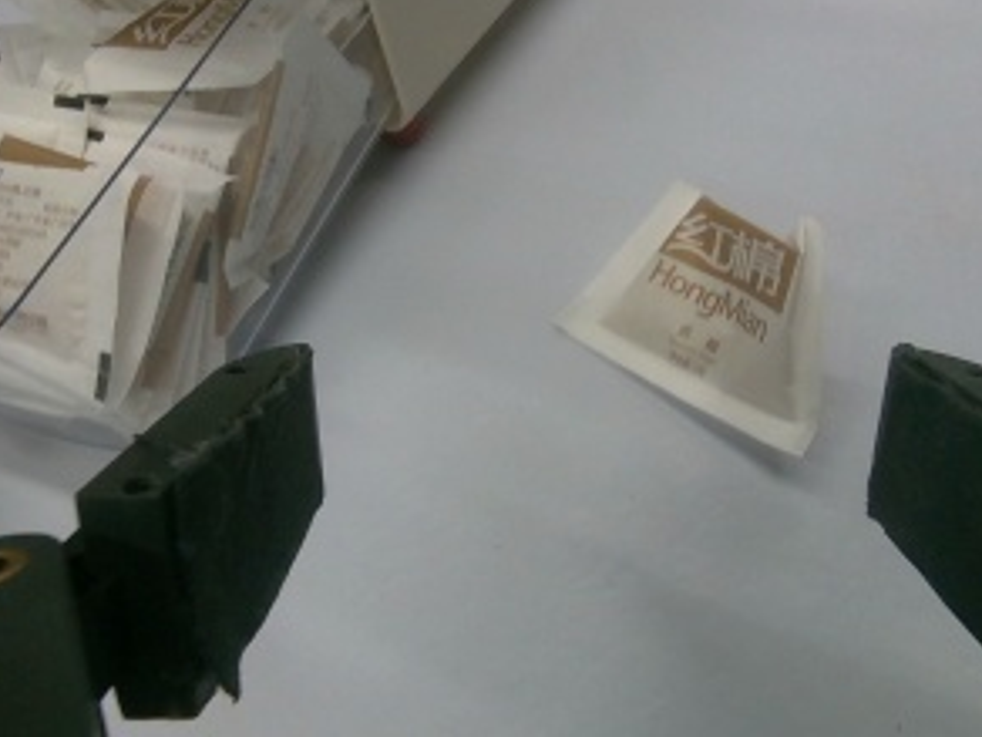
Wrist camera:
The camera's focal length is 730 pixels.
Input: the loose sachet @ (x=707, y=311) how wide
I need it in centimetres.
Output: 4.1 centimetres
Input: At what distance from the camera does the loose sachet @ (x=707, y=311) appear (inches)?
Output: 6.6 inches
